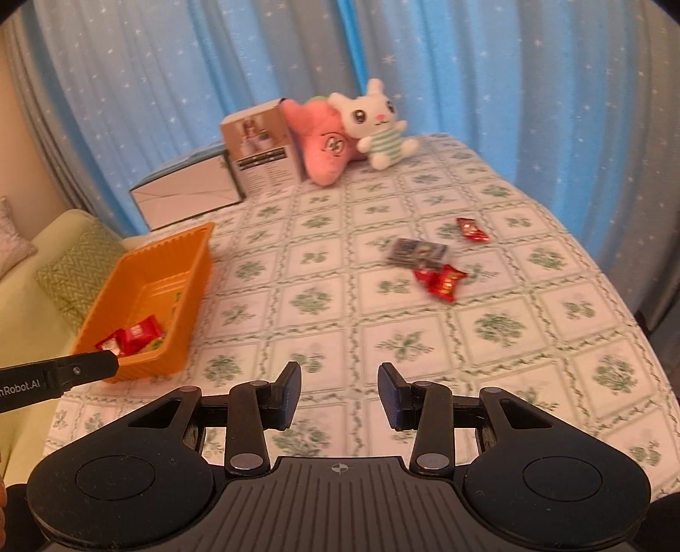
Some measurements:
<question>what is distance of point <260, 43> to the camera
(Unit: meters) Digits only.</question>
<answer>0.661</answer>
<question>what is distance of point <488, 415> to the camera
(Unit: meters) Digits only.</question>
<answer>0.072</answer>
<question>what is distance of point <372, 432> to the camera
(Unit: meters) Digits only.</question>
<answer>0.251</answer>
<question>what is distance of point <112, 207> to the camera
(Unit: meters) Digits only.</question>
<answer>1.215</answer>
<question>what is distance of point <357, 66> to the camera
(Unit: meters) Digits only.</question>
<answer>0.648</answer>
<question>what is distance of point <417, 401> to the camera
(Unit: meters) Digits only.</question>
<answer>0.092</answer>
